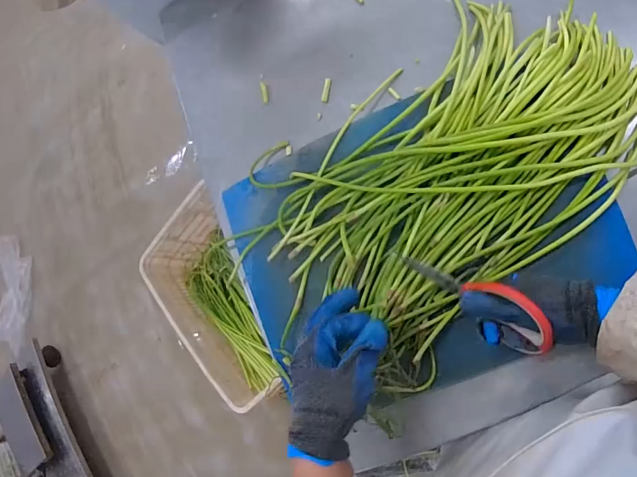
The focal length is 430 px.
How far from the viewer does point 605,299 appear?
286 millimetres

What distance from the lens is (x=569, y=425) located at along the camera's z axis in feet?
0.810

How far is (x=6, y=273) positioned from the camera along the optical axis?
2.299 metres

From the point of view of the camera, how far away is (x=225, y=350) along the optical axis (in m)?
1.351

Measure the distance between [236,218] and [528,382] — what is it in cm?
43.7

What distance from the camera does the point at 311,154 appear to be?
544 millimetres

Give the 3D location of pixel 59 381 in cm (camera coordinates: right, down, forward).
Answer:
(-149.0, 75.6, 200.2)

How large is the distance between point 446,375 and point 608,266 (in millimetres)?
230

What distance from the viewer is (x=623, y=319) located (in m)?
0.268

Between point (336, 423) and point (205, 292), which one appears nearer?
point (336, 423)

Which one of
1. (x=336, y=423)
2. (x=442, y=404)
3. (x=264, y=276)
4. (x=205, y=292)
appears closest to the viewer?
(x=336, y=423)

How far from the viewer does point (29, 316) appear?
7.387 ft

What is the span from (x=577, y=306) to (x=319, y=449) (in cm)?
24.5

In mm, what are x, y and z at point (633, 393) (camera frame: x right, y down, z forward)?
(278, 131, 284)

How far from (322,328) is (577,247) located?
294 mm

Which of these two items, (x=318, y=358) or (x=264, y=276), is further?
(x=264, y=276)

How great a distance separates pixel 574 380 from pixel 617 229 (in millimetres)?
185

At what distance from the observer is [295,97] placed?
0.597 meters

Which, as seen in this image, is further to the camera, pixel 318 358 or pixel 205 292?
pixel 205 292

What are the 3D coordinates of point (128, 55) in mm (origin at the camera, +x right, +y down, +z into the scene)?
(-1059, -1025, 2040)

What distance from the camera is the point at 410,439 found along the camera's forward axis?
49.0 centimetres

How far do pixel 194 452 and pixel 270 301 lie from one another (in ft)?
4.799

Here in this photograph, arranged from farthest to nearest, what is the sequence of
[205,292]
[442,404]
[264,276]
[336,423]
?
[205,292] > [264,276] > [442,404] > [336,423]
